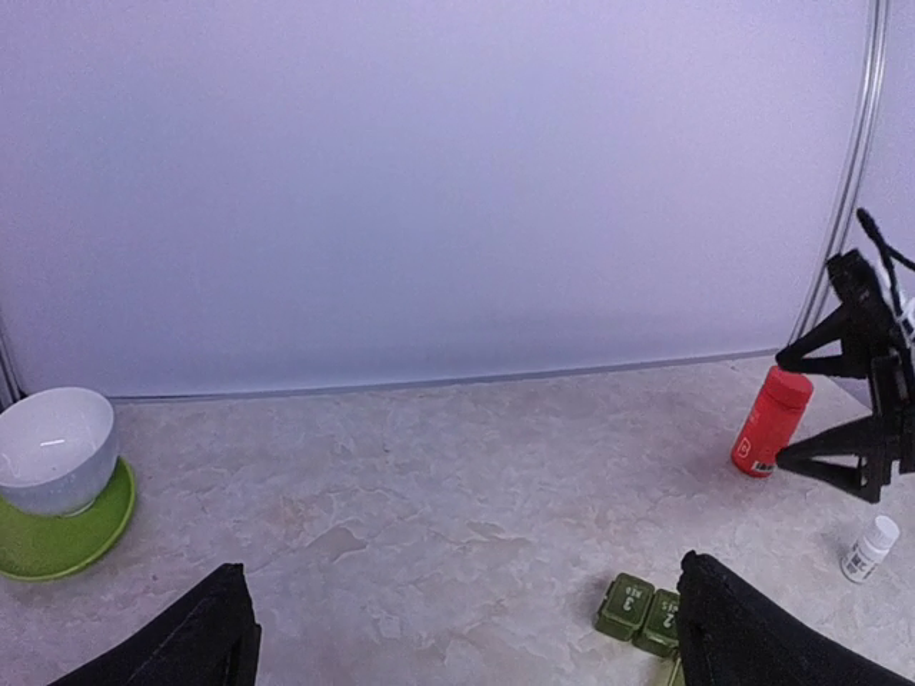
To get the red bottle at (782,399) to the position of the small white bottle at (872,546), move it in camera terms 4.4 cm to the right, 12.0 cm down and 10.9 cm back.
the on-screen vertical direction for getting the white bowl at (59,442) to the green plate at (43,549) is down
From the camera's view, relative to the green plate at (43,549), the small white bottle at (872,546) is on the right.
